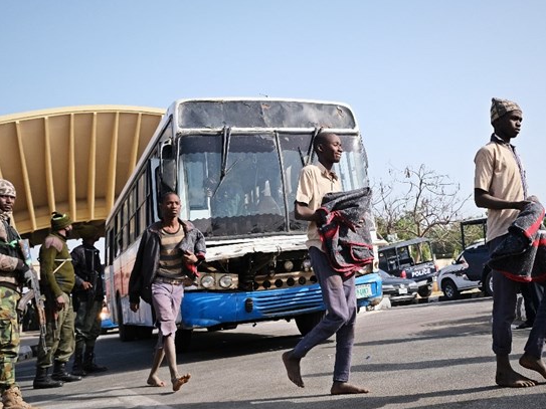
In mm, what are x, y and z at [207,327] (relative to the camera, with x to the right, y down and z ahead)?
(-790, 1484, 9422)

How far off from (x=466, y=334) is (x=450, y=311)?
5607mm

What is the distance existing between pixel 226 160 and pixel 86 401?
3769 mm

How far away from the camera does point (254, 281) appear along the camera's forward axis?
9.45 metres

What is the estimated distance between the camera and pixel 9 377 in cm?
619

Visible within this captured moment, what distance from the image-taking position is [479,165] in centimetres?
528

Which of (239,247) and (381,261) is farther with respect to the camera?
(381,261)

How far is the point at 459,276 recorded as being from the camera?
23928mm

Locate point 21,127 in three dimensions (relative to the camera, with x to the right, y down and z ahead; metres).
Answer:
(-9.84, -3.03, 30.67)

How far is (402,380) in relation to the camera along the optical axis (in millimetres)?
5943

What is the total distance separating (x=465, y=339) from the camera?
27.8ft

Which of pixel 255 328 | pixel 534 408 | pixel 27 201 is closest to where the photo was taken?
pixel 534 408

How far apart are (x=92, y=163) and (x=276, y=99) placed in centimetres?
2346

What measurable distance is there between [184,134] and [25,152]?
23.6 metres

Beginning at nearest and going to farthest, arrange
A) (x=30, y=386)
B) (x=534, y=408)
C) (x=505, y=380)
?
1. (x=534, y=408)
2. (x=505, y=380)
3. (x=30, y=386)

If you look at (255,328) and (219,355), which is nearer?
(219,355)

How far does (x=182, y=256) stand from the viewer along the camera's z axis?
7424 millimetres

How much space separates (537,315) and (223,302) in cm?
465

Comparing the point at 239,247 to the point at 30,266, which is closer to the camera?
the point at 30,266

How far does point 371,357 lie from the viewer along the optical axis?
25.6ft

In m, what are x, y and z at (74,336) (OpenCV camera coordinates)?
(-2.47, 1.64, 9.75)

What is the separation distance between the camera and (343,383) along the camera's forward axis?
18.2 ft

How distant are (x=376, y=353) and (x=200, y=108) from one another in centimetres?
391
